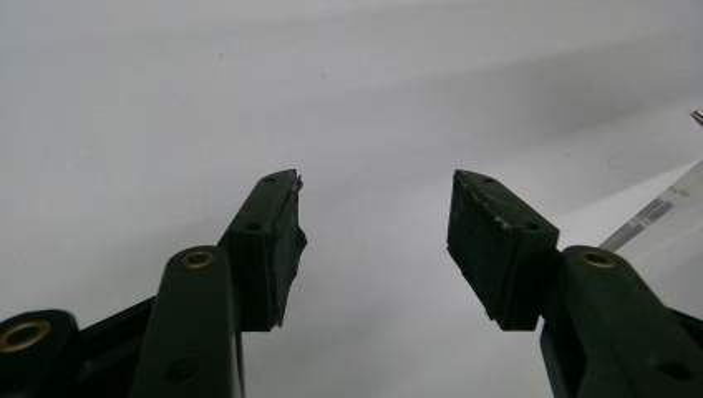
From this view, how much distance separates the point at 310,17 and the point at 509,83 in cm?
14.5

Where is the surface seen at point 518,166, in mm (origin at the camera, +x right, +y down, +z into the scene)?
(101, -20, 218)

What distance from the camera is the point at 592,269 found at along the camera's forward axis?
0.232 ft

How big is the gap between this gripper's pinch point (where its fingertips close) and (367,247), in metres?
0.063

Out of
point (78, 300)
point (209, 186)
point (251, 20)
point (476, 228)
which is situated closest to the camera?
point (476, 228)

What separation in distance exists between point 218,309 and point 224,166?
0.129 metres

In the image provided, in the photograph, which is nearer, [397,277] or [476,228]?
[476,228]

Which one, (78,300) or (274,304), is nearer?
(274,304)

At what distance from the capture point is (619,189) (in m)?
0.227

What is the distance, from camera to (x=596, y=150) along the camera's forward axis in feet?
0.786

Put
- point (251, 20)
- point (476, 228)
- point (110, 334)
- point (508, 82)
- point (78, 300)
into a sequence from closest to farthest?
point (110, 334)
point (476, 228)
point (78, 300)
point (251, 20)
point (508, 82)

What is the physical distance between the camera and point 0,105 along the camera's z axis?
16.9cm

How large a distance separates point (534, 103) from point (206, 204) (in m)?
0.221

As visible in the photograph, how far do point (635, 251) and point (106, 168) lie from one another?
28.6 centimetres

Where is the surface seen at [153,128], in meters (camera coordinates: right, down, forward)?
(-0.100, -0.036, 0.180)

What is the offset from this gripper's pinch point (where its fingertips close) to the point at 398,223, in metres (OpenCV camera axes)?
(0.014, 0.005, 0.071)

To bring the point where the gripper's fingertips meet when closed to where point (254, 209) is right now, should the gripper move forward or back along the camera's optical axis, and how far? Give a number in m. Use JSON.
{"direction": "back", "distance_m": 0.027}

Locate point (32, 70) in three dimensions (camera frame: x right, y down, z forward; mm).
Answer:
(-161, -65, 180)

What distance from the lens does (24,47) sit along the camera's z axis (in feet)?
0.609

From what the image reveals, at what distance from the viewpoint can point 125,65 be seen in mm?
193

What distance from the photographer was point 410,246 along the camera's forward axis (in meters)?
0.180

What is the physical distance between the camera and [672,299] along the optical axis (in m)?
0.198

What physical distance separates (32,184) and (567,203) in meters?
0.274

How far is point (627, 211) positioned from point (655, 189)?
3.5 cm

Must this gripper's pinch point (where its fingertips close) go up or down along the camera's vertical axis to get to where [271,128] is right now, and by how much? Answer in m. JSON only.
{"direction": "up", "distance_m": 0.046}

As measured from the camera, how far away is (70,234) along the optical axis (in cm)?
15.0
